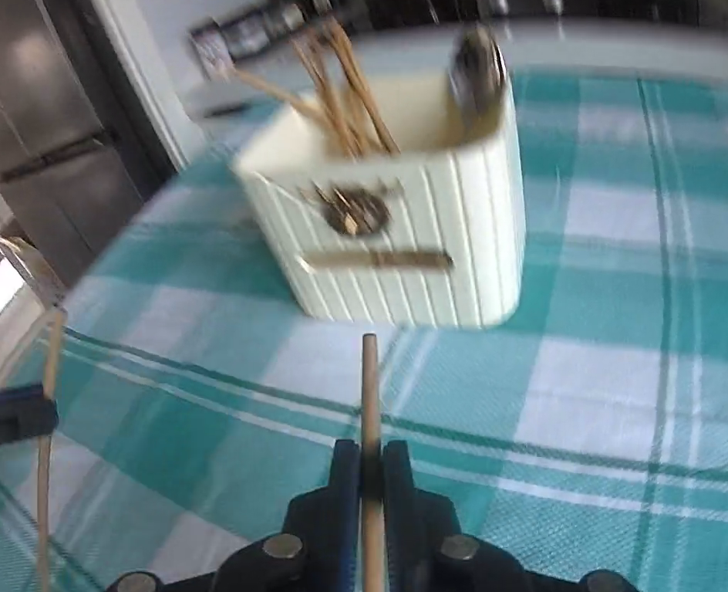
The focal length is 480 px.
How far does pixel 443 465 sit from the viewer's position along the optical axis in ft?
0.783

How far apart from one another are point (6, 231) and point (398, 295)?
82.64 inches

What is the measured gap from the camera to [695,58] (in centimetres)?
44.7

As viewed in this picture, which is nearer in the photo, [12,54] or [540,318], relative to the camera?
[540,318]

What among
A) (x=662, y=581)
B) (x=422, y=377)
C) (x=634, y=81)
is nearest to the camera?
(x=662, y=581)

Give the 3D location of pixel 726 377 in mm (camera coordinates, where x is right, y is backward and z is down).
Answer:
(213, -216, 44)

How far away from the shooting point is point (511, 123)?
10.06 inches

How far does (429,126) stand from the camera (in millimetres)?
327

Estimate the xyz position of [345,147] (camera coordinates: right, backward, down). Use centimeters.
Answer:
(-1.4, -33.0, -10.7)

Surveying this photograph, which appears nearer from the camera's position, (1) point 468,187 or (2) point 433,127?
(1) point 468,187

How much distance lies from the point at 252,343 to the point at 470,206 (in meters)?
0.195

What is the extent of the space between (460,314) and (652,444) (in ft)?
0.458

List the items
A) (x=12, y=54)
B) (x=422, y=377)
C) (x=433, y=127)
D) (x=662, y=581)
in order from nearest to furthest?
(x=662, y=581)
(x=422, y=377)
(x=433, y=127)
(x=12, y=54)

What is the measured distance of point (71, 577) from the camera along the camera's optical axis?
0.763 feet

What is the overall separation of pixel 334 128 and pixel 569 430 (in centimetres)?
25.7

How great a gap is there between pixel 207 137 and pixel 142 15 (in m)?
0.290

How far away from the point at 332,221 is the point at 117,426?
230mm

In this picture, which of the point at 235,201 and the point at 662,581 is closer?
the point at 662,581

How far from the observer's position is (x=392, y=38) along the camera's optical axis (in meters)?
0.674

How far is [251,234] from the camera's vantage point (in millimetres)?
456

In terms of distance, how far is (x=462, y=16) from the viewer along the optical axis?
69.3cm

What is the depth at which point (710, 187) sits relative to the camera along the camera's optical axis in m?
0.332

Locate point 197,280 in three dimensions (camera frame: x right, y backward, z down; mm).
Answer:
(-157, -428, -16)
